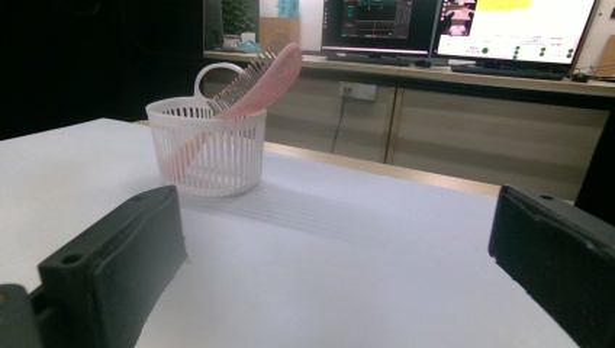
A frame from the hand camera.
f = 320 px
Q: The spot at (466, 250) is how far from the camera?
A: About 0.29 meters
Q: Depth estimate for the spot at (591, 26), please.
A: About 1.35 meters
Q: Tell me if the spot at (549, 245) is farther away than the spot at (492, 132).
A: No
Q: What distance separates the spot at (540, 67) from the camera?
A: About 1.45 meters
